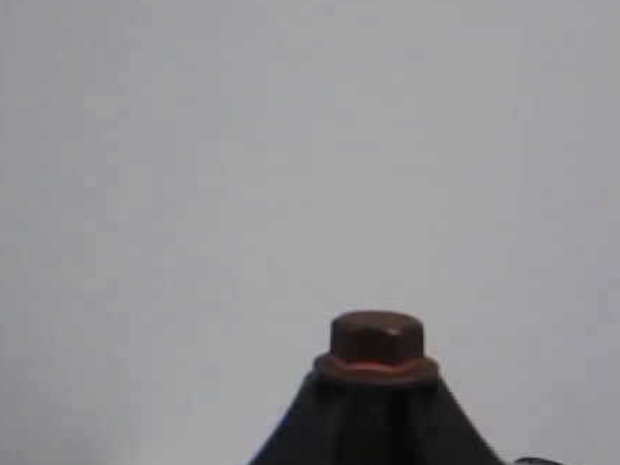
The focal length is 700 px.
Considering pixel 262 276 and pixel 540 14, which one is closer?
pixel 540 14

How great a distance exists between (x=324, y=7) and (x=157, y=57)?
0.615 ft

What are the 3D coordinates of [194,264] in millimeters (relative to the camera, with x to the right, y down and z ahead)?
(-124, 35, 772)

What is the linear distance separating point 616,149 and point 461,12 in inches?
7.44

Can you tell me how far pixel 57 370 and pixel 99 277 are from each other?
126mm

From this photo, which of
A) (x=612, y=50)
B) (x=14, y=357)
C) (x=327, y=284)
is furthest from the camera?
(x=14, y=357)

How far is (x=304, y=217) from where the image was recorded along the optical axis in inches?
28.56

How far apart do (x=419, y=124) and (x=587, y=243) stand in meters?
0.193

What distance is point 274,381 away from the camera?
29.91 inches

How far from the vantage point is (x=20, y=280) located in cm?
84.3

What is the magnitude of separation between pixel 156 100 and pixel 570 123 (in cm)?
42.2

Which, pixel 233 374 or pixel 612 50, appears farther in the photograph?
pixel 233 374

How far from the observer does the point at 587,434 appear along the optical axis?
0.661m

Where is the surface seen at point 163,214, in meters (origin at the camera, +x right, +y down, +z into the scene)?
(-0.158, -0.019, 0.776)

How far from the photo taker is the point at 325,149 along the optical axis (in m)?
0.707

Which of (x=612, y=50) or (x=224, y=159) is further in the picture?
(x=224, y=159)

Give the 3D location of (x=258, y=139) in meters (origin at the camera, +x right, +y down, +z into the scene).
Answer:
(-0.052, -0.096, 0.728)

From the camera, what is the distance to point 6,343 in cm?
86.0

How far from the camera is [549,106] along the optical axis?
631 millimetres

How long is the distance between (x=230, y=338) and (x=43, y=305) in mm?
232

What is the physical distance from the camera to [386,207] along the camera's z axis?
0.696 m

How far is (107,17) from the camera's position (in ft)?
2.480

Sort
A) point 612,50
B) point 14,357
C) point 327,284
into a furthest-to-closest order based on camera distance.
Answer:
point 14,357, point 327,284, point 612,50
